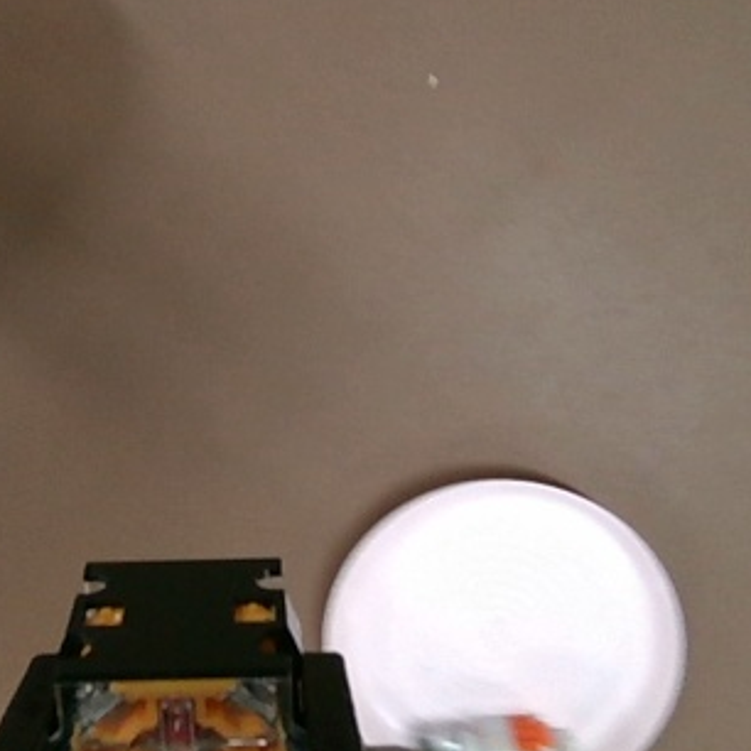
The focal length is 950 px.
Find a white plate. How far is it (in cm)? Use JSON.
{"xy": [501, 597], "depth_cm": 51.3}
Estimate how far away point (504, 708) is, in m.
0.52
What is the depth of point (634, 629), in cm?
50.5
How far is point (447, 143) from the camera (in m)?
0.49
